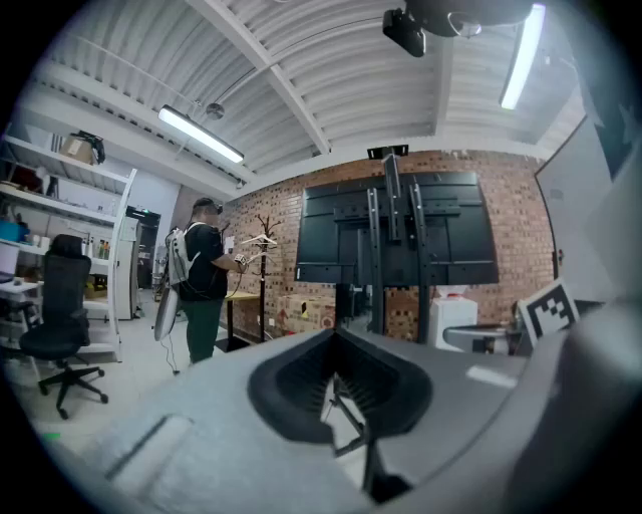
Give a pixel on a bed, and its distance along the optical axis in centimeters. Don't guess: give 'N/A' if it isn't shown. N/A
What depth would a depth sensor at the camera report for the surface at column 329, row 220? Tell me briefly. About 88.7 cm from the camera.
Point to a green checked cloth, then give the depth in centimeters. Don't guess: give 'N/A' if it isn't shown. N/A
